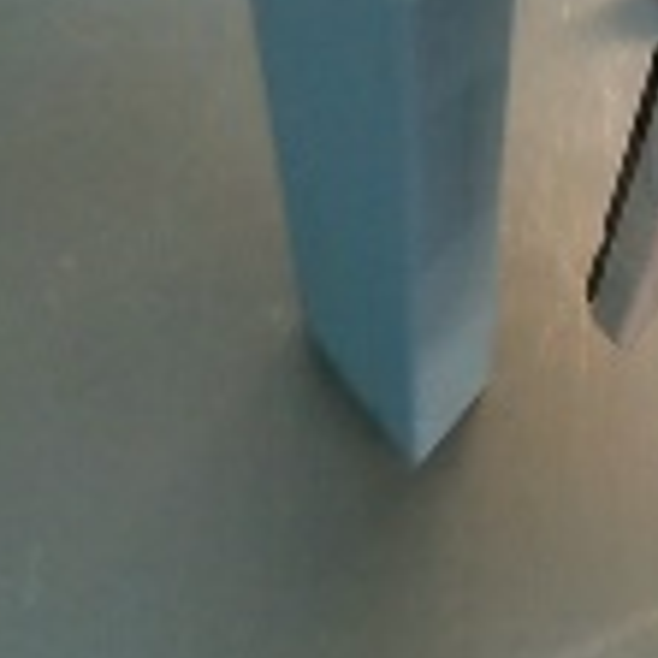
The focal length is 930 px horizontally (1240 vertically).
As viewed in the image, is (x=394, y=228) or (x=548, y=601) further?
(x=548, y=601)

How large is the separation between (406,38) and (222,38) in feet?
0.464

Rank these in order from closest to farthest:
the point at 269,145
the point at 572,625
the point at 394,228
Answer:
the point at 394,228 → the point at 572,625 → the point at 269,145

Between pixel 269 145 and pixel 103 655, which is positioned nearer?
pixel 103 655

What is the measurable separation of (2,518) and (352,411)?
76 millimetres

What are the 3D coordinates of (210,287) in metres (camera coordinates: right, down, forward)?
(-0.028, -0.007, 0.218)

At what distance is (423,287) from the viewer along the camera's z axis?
6.10 inches

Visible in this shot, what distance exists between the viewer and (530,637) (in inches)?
7.08

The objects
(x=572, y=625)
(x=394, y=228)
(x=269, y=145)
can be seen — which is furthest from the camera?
(x=269, y=145)

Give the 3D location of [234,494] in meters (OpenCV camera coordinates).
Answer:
(-0.020, 0.026, 0.197)

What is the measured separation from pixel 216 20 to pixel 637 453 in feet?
0.456

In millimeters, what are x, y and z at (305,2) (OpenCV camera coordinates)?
(-3, -35, 130)

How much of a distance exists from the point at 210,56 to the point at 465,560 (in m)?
0.122

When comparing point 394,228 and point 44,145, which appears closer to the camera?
point 394,228

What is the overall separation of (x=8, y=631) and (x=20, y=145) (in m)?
0.096

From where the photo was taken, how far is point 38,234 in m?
0.229

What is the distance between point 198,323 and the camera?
0.214m

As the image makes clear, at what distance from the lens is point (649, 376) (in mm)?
198

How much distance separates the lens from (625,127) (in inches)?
8.83

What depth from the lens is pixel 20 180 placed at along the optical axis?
0.236 m

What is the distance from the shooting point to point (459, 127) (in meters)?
0.136

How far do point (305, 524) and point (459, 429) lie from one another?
0.117ft

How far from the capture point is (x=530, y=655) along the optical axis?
17.9 centimetres
